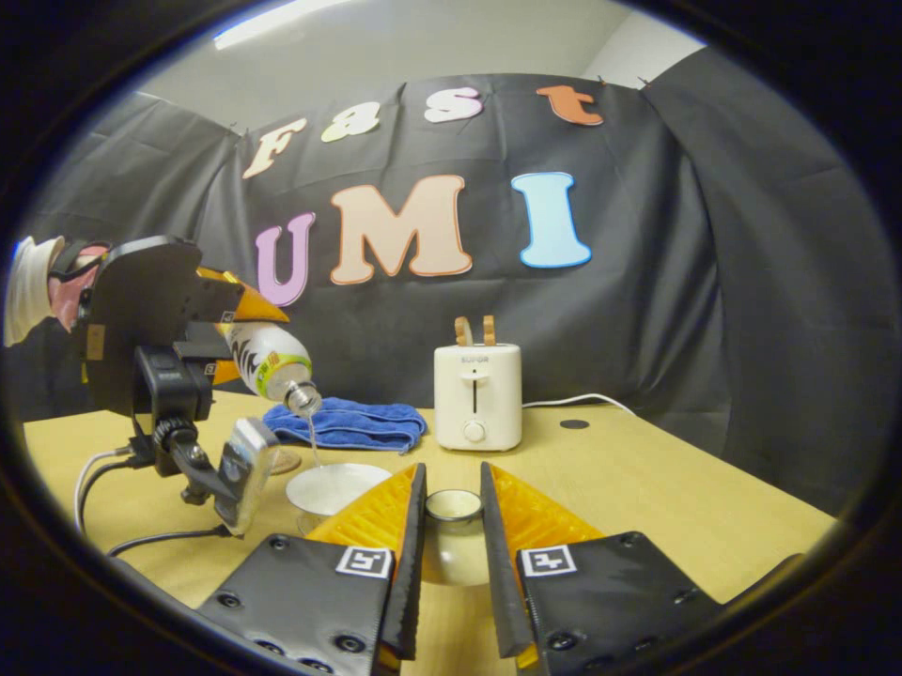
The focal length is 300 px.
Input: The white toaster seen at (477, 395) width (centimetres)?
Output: 12.9
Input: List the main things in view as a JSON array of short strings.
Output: ["toaster", "folded cloth", "bottle", "bowl", "glass cup", "table", "grippers", "wall letters", "dark curtain"]
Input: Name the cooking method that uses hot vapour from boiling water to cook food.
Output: Steaming
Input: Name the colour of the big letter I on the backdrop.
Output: Light blue
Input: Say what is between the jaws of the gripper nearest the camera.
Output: A clear glass cup is between the gripper's jaws.
